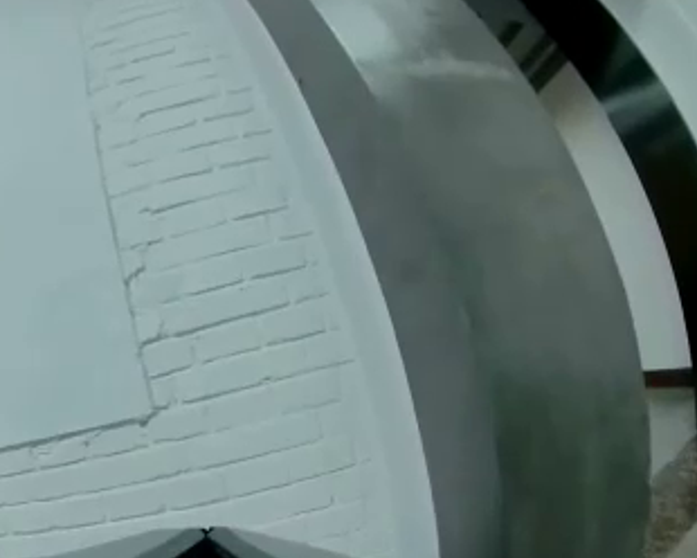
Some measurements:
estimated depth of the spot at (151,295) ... 55 centimetres
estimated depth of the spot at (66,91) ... 62 centimetres
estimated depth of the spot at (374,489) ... 57 centimetres
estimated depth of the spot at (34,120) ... 57 centimetres
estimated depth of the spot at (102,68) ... 67 centimetres
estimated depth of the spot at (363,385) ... 62 centimetres
